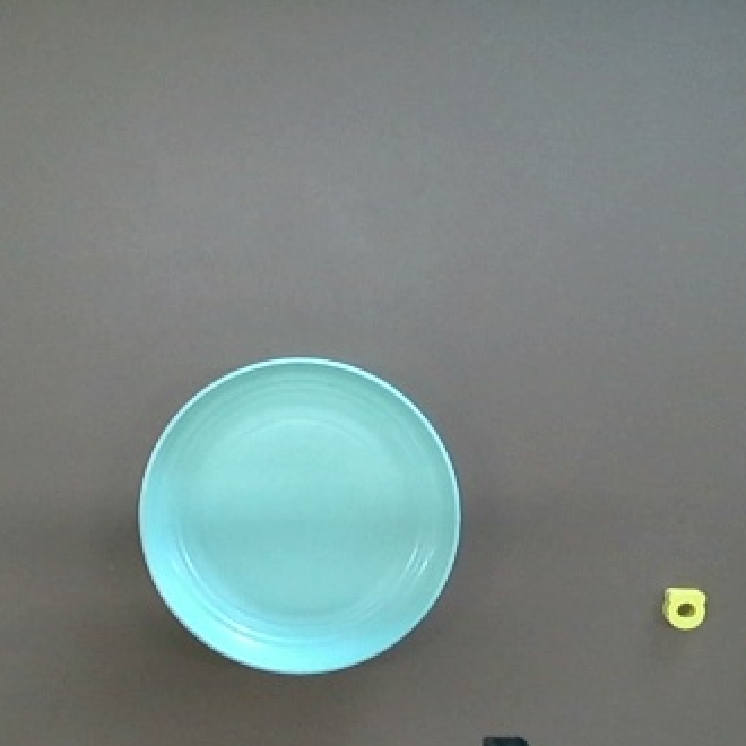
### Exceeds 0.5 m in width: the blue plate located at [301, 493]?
nope

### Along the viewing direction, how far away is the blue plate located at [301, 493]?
56.0 cm

